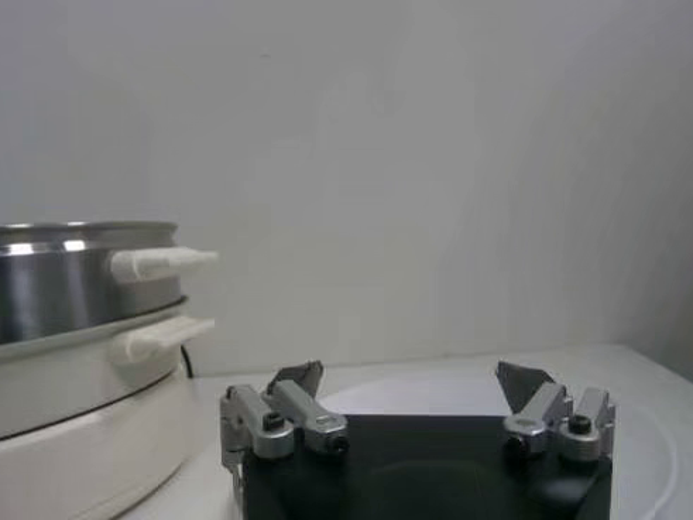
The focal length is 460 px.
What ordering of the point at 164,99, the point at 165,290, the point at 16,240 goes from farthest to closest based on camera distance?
1. the point at 164,99
2. the point at 165,290
3. the point at 16,240

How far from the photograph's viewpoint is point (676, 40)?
594mm

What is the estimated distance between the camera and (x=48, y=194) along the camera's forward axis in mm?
747

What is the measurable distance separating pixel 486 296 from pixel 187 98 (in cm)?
52.9

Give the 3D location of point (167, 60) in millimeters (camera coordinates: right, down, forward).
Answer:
(-262, -294, 706)

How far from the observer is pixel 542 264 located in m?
0.650

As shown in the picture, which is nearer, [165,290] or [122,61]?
[165,290]

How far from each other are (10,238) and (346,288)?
0.440 meters

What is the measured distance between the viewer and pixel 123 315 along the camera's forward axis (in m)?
0.358

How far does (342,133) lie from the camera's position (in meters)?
0.673

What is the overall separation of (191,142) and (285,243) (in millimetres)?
205

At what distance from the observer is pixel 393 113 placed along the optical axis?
2.164 feet

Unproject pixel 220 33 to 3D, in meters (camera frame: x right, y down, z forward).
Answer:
(-0.181, -0.329, 0.690)

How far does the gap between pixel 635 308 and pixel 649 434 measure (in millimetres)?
383

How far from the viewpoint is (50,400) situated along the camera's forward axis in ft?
1.061

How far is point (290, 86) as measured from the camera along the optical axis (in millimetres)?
679

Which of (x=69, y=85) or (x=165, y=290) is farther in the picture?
(x=69, y=85)

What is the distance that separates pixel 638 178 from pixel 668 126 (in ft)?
0.268

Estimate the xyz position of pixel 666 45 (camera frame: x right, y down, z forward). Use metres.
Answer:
(0.443, -0.296, 0.597)

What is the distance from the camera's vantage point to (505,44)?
2.057 feet

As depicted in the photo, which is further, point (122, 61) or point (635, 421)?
point (122, 61)

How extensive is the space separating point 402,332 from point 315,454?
55.3 cm

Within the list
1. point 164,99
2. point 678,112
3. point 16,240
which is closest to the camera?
point 16,240
